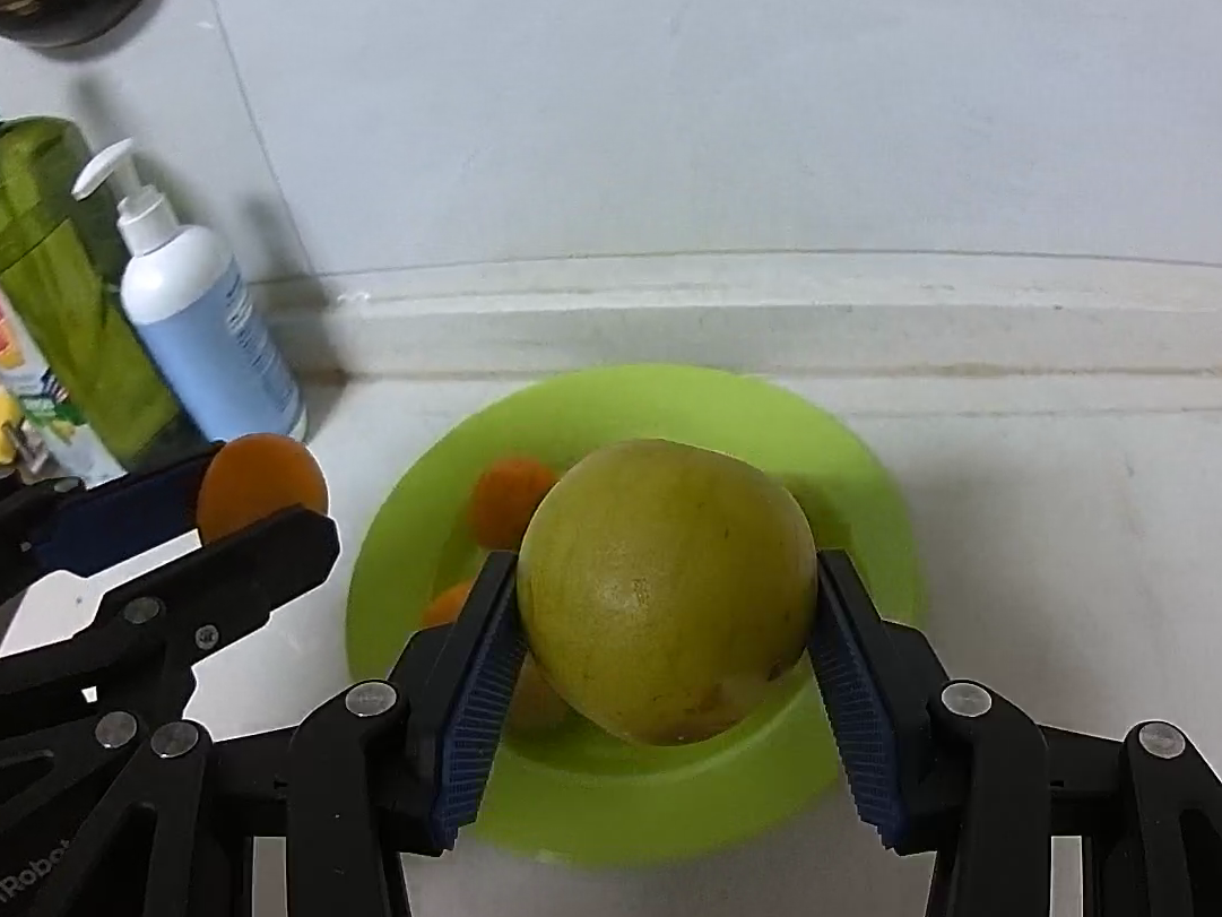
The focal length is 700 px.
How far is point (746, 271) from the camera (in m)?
0.327
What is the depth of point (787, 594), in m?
0.097
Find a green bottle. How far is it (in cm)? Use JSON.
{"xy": [120, 418], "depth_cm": 28.1}
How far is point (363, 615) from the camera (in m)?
0.245
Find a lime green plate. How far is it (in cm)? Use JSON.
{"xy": [585, 796], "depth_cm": 19.5}
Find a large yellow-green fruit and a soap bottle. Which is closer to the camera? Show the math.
Large yellow-green fruit: at (666, 567), depth ≈ 9.4 cm
Soap bottle: at (189, 306), depth ≈ 25.9 cm
Depths: 9.4 < 25.9
Answer: large yellow-green fruit
